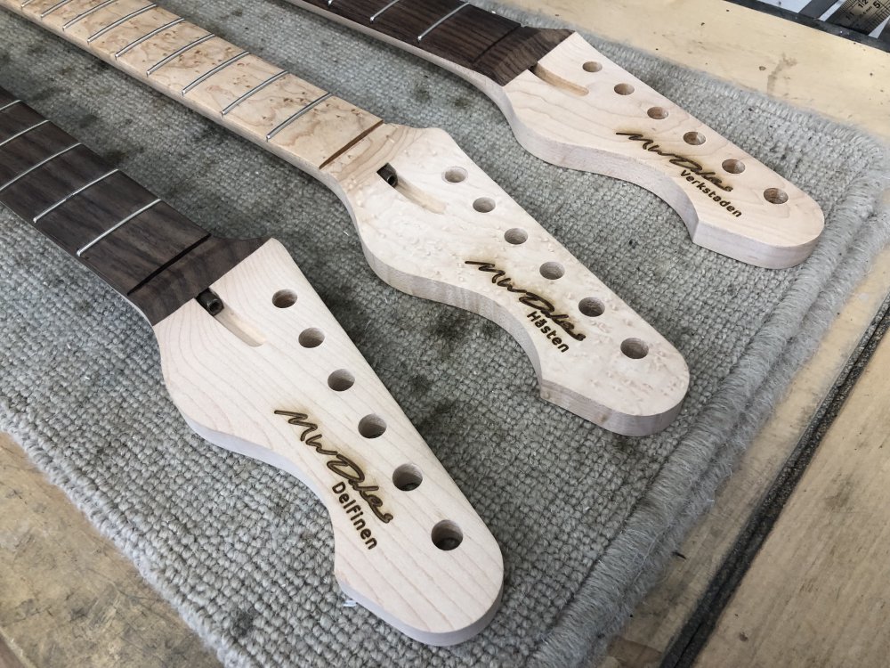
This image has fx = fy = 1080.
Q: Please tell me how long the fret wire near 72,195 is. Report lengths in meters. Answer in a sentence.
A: In real life, the fret wire near 72,195 is about 0.043 metres long.
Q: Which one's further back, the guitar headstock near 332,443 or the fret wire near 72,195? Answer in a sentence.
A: Between the guitar headstock near 332,443 and the fret wire near 72,195, the object deeper in the scene is the fret wire.
